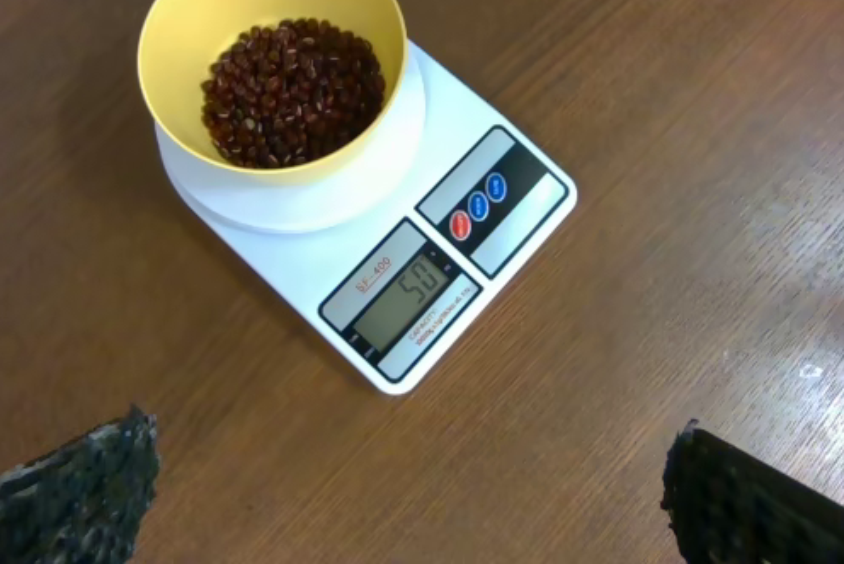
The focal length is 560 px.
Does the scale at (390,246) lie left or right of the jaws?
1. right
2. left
2
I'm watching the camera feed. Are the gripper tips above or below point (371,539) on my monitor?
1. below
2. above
2
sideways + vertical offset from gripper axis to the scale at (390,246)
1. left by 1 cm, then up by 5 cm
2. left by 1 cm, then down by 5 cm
2
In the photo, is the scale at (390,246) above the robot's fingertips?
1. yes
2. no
1
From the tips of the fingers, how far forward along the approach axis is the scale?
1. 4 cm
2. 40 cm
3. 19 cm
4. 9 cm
3
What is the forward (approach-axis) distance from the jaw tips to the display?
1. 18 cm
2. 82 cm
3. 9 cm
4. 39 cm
1
